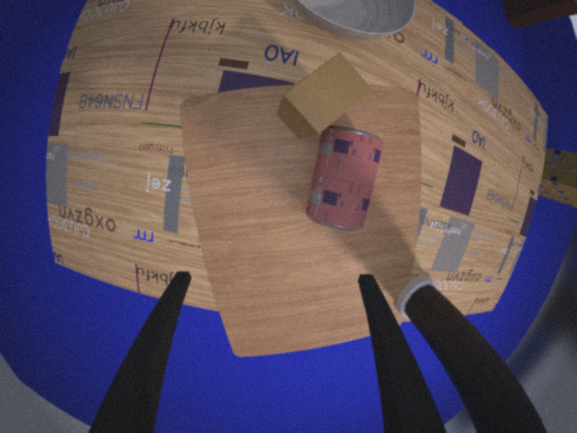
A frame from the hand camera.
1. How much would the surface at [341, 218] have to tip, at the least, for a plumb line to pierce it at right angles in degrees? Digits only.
10
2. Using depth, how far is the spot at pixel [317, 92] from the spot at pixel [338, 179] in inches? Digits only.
3.7
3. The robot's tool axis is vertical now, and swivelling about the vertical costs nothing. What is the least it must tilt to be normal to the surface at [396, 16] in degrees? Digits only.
64
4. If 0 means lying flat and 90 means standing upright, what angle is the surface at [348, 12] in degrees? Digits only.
0
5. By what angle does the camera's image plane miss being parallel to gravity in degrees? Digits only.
72
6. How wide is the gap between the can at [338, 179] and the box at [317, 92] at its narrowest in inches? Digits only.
0.2
